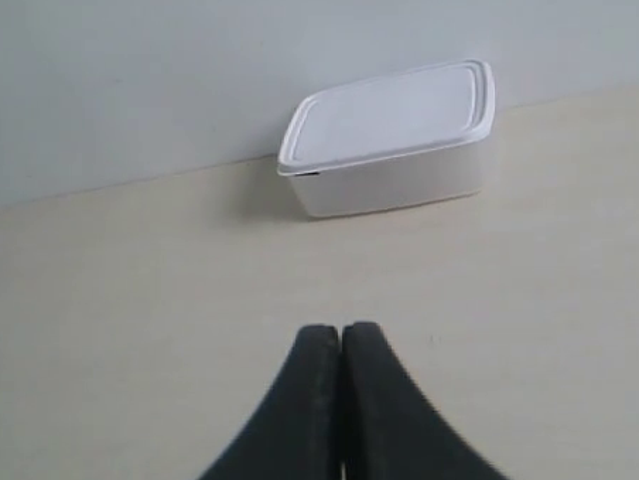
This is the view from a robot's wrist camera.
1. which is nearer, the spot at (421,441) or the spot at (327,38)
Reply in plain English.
Of the two, the spot at (421,441) and the spot at (327,38), the one nearest the camera is the spot at (421,441).
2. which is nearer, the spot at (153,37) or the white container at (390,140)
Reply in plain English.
Of the two, the spot at (153,37) and the white container at (390,140), the one nearest the camera is the white container at (390,140).
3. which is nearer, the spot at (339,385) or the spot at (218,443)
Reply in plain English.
Of the two, the spot at (339,385) and the spot at (218,443), the one nearest the camera is the spot at (339,385).
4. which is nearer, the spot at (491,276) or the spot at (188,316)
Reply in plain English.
Of the two, the spot at (491,276) and the spot at (188,316), the one nearest the camera is the spot at (491,276).
